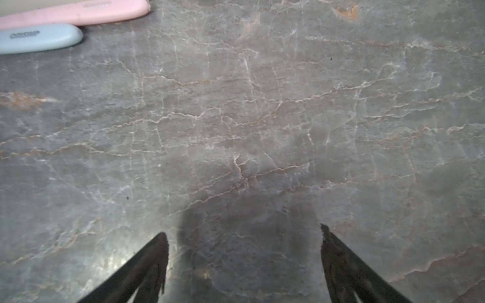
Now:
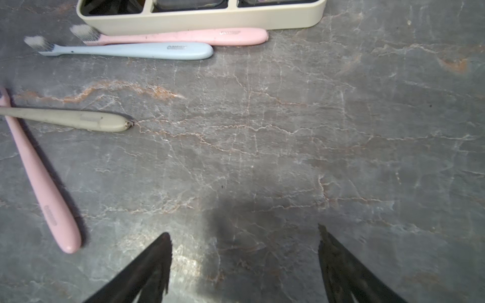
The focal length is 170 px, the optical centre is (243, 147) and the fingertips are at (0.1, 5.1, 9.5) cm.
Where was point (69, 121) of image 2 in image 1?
out of view
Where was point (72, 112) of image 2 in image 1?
out of view
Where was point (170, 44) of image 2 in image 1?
[14, 32]
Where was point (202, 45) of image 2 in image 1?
[63, 27]
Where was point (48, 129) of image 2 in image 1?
out of view
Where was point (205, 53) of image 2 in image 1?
[70, 37]
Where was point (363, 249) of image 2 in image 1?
[287, 219]
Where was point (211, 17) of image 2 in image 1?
out of view
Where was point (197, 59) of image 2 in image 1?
[63, 47]
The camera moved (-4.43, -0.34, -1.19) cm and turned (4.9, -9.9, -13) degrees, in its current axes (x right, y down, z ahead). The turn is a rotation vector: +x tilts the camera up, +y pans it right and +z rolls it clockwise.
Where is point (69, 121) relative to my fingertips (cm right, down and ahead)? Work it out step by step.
Same point in image 1: out of view, so can't triangulate
Depth by eye: about 15.0 cm
Right of the camera: about -15.4 cm
Down from the camera: about -2.1 cm
Offset = (right, down, depth) - fingertips = (-15.4, -2.1, 15.0) - (0.1, 5.1, 9.5) = (-15.5, -7.2, 5.5) cm
Would closing now pinch that exact spot? no
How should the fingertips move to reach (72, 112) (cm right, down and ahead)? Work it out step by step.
Same point in image 1: out of view, so can't triangulate
Depth by eye: about 15.0 cm
Right of the camera: about -15.2 cm
Down from the camera: about -2.8 cm
Offset = (right, down, depth) - fingertips = (-15.2, -2.8, 15.0) - (0.1, 5.1, 9.5) = (-15.3, -7.9, 5.5) cm
Would closing now pinch that exact spot? no
